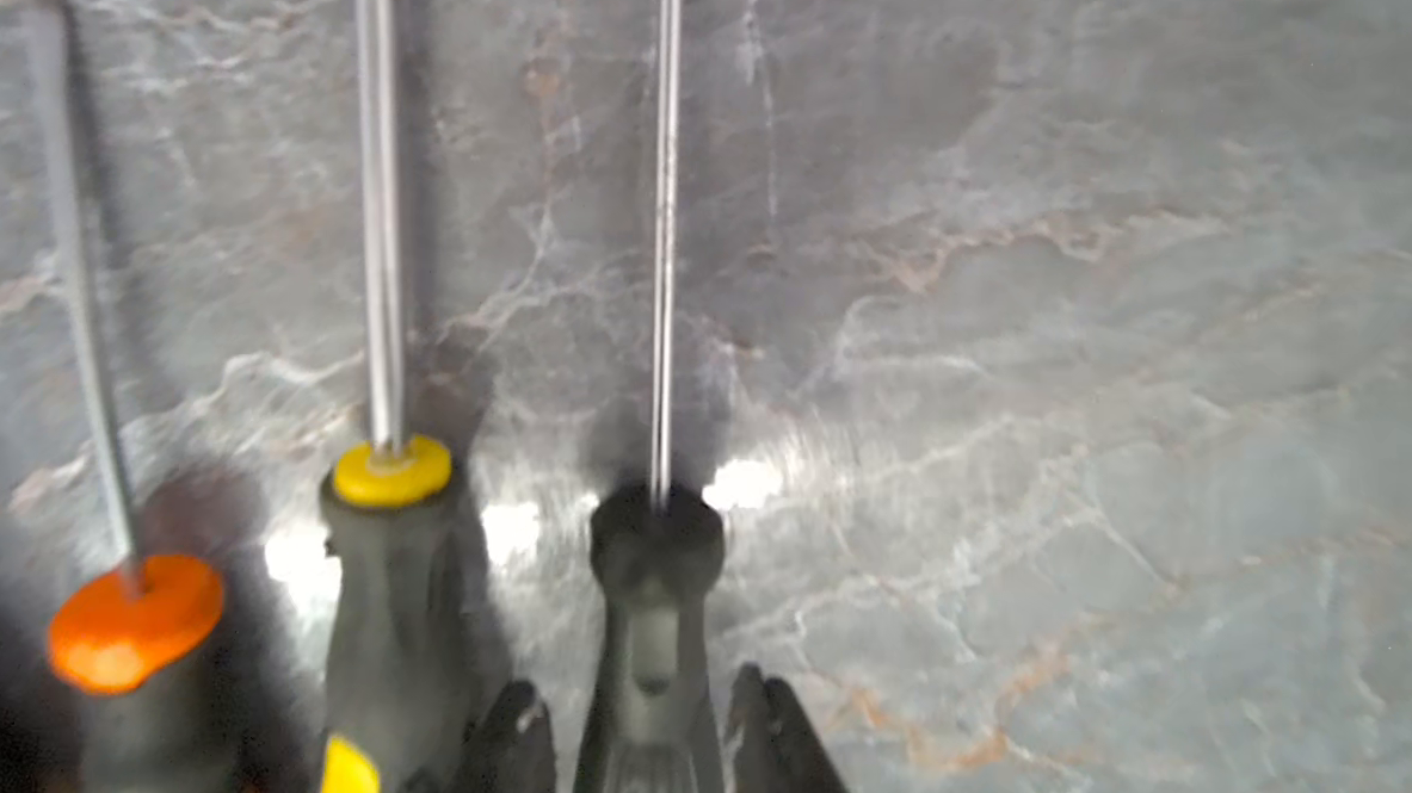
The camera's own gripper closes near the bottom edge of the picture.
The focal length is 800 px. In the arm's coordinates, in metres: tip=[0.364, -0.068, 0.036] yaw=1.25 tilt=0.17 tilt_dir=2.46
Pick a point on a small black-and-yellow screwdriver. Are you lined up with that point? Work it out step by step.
Small black-and-yellow screwdriver: at (645, 770)
Spot straight below the gripper: (634, 671)
Gap right in the picture ≈ 0.001 m
Gap up in the picture ≈ -0.013 m
Picture right, in the arm's axes = (cos(yaw), sin(yaw)) = (cos(1.25), sin(1.25)) = (0.315, 0.949)
Picture up, in the arm's axes = (-sin(yaw), cos(yaw)) = (-0.949, 0.315)
Move = gap right · picture right + gap up · picture up = 0.001 · (0.315, 0.949) + (-0.013) · (-0.949, 0.315) = (0.013, -0.003) m
Goal = tip + move = (0.364, -0.068) + (0.013, -0.003) = (0.377, -0.071) m
Distance to move = √(0.013² + (-0.003)²) = 0.013 m
Lined up (within 0.02 m)? 0.013 < 0.02, so yes
